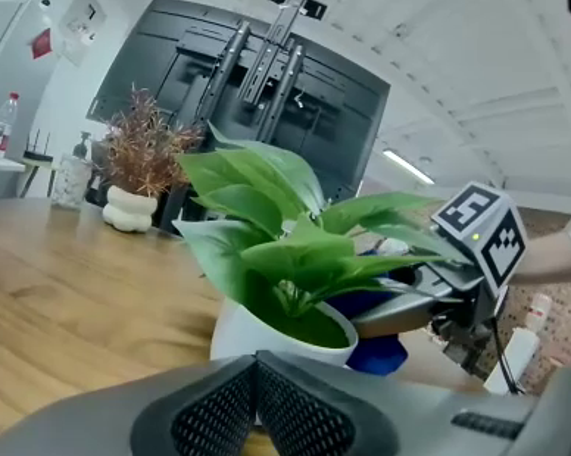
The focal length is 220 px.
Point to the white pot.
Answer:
(255,333)

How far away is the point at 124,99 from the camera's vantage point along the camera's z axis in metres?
0.716

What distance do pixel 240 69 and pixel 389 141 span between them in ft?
12.599

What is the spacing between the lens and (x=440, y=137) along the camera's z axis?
9.796 feet

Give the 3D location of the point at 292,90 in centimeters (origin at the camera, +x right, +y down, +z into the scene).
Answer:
(3.5, -51.3, 77.5)

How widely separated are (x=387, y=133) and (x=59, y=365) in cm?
434.9

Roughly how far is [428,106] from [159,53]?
308.5cm

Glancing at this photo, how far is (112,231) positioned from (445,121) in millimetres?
3690

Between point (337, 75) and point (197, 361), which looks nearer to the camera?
point (197, 361)

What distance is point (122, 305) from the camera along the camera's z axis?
18.3cm

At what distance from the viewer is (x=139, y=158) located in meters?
0.361

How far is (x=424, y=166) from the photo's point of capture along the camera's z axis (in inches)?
161.57

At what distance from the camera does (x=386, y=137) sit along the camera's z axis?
12.362 ft

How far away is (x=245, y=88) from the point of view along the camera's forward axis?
73.8 cm

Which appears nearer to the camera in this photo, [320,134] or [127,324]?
[127,324]

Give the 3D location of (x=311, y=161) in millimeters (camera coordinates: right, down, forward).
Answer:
(108, -274, 906)

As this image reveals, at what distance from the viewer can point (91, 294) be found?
0.556 feet

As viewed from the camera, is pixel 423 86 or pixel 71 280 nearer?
pixel 71 280
